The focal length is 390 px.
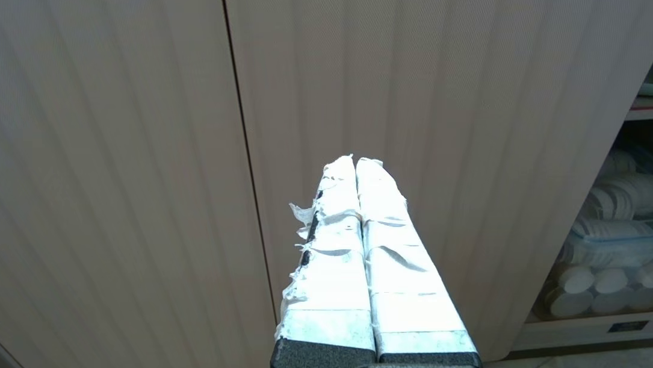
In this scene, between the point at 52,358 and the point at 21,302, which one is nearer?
the point at 21,302

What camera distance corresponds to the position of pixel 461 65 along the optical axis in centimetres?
37.1

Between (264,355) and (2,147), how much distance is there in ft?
1.558

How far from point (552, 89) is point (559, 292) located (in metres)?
0.489

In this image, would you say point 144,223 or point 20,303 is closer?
point 144,223

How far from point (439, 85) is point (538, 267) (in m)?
0.348

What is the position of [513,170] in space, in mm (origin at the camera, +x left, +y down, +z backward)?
(-217, -15, -453)

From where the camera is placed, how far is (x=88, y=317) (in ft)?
1.795

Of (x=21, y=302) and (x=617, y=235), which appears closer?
(x=21, y=302)

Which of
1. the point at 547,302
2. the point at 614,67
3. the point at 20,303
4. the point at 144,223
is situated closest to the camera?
the point at 614,67

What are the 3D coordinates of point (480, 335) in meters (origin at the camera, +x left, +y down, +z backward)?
(-0.268, 0.263, -0.670)

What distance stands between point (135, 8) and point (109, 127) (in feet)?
0.387

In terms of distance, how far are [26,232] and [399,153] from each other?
0.438 metres

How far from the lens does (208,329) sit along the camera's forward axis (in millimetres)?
587

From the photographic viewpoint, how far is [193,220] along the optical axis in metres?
0.451

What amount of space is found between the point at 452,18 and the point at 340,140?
0.496ft

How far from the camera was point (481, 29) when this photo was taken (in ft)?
1.161

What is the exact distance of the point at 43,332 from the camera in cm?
56.5

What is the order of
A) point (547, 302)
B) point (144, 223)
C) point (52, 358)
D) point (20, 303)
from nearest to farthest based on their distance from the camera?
point (144, 223), point (20, 303), point (52, 358), point (547, 302)

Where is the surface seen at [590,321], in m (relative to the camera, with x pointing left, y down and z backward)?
(-0.491, 0.256, -0.717)

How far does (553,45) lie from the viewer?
36.9cm

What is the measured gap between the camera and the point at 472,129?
415 millimetres

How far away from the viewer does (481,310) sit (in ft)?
2.041
